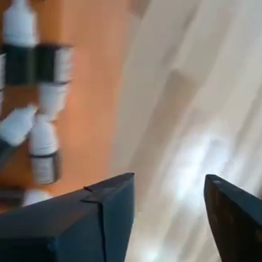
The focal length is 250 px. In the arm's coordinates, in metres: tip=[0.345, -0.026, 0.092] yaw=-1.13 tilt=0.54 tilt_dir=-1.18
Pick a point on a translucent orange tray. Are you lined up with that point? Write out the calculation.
Translucent orange tray: at (90, 93)
Going straight down, the gripper lands at: (91, 119)
Error right in the image ~ 0.000 m
Error up in the image ~ 0.020 m
Image right, in the arm's axes = (cos(yaw), sin(yaw)) = (cos(-1.13), sin(-1.13)) = (0.427, -0.904)
Image up, in the arm's axes = (-sin(yaw), cos(yaw)) = (0.904, 0.427)
Move = error right * image right + error up * image up = 0.000 * (0.427, -0.904) + 0.020 * (0.904, 0.427) = (0.018, 0.009) m
Target = tip + move = (0.345, -0.026) + (0.018, 0.009) = (0.363, -0.017) m
Length of the move = sqrt(0.018**2 + 0.009**2) = 0.02012 m
Lined up (within 0.02 m)? 0.02012 >= 0.02, so no
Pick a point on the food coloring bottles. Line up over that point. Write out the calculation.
Food coloring bottles: at (19, 65)
Going straight down, the gripper lands at: (91, 119)
Error right in the image ~ -0.045 m
Error up in the image ~ 0.043 m
Image right, in the arm's axes = (cos(yaw), sin(yaw)) = (cos(-1.13), sin(-1.13)) = (0.427, -0.904)
Image up, in the arm's axes = (-sin(yaw), cos(yaw)) = (0.904, 0.427)
Move = error right * image right + error up * image up = -0.045 * (0.427, -0.904) + 0.043 * (0.904, 0.427) = (0.020, 0.059) m
Target = tip + move = (0.345, -0.026) + (0.020, 0.059) = (0.365, 0.033) m
Length of the move = sqrt(0.020**2 + 0.059**2) = 0.062 m
Lined up to begin with (within 0.02 m)? 0.062 >= 0.02, so no
